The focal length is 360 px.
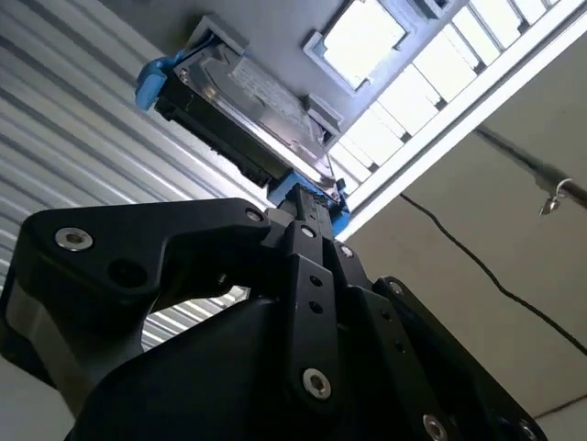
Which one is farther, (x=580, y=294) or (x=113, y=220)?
(x=580, y=294)

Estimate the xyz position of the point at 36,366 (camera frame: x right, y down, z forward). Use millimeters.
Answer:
(-52, 30, 73)

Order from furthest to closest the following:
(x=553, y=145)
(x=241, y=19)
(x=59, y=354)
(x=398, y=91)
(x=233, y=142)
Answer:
(x=553, y=145), (x=398, y=91), (x=241, y=19), (x=233, y=142), (x=59, y=354)

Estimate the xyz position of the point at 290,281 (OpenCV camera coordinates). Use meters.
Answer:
(0.000, 0.016, 0.091)

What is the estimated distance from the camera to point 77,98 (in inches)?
11.95

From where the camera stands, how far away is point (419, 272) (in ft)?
4.416

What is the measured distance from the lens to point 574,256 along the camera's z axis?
4.224 feet

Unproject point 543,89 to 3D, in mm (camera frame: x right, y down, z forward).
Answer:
(735, -377, 1050)

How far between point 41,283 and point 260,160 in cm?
11.7

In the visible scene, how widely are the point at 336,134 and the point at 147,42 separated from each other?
16.6 cm

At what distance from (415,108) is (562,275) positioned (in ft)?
4.606

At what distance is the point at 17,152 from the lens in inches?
12.88

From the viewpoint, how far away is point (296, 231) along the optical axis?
117mm

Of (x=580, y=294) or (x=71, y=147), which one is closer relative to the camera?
(x=71, y=147)

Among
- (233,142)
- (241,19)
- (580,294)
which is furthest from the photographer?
(580,294)

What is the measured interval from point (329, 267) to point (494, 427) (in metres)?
0.059

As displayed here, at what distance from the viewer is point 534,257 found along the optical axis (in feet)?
4.248

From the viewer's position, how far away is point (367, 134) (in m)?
0.325

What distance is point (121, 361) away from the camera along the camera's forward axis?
0.216ft

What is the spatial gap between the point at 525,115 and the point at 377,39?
106.2 cm

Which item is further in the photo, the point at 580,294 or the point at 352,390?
the point at 580,294

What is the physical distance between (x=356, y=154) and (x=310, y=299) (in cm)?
26.7

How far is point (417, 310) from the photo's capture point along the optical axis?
4.24 inches
